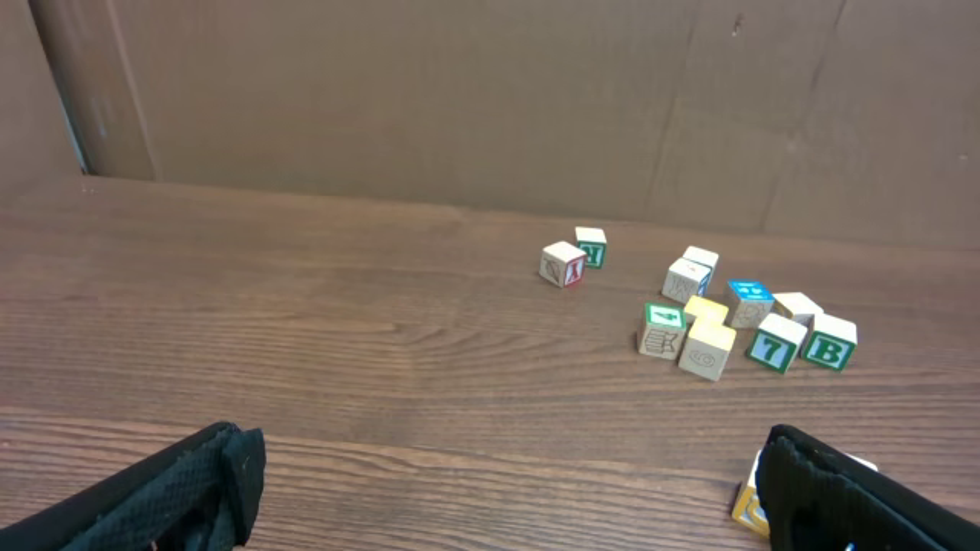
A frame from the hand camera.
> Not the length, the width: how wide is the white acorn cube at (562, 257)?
0.04 m.
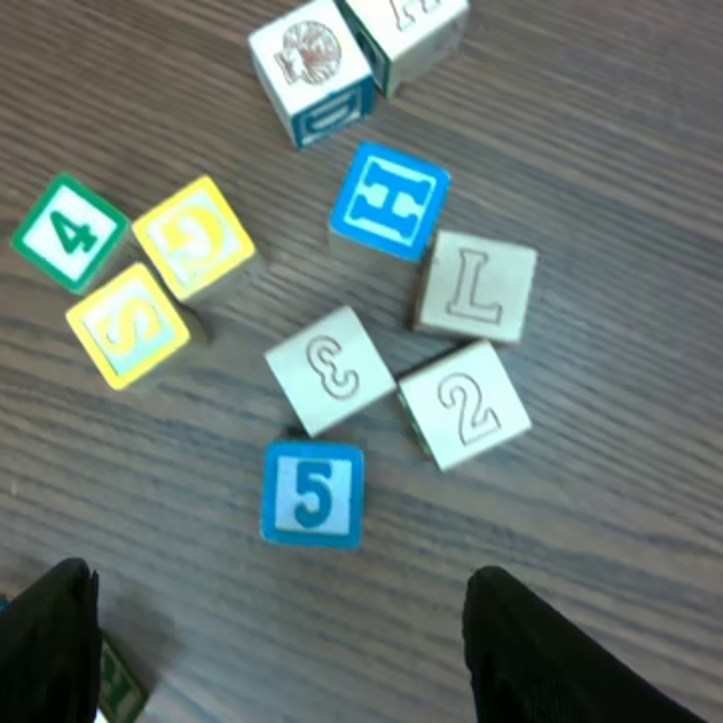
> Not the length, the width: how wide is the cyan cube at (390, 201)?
0.03 m.
